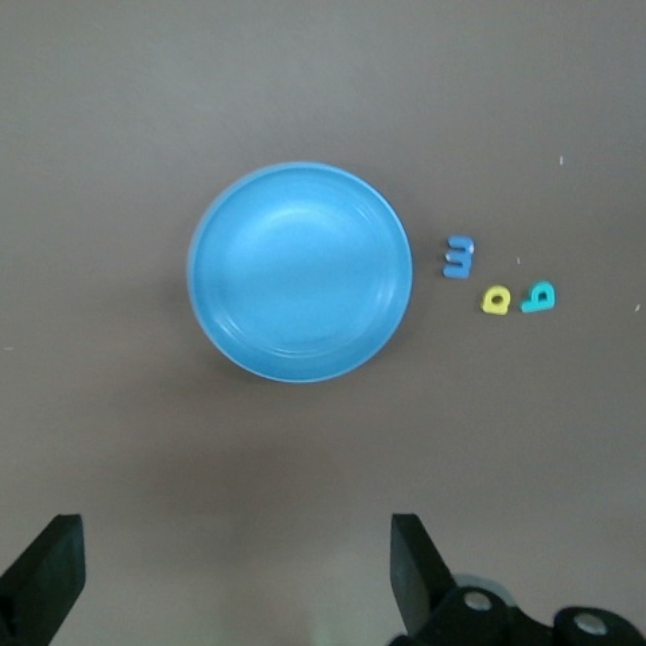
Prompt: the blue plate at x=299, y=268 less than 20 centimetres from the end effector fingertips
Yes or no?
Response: No.

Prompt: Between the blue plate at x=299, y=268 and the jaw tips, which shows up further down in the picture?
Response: The jaw tips.

